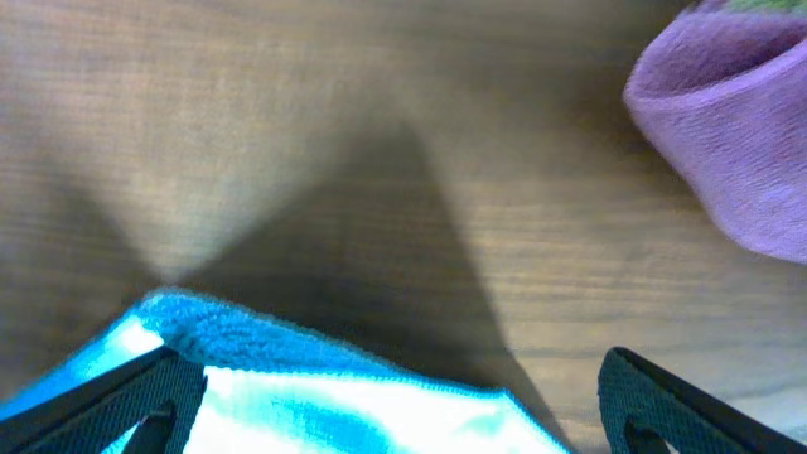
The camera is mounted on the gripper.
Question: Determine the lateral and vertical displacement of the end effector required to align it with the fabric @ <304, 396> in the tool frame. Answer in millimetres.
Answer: Left: 47 millimetres and down: 86 millimetres

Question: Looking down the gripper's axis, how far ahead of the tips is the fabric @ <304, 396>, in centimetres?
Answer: 7.3 centimetres

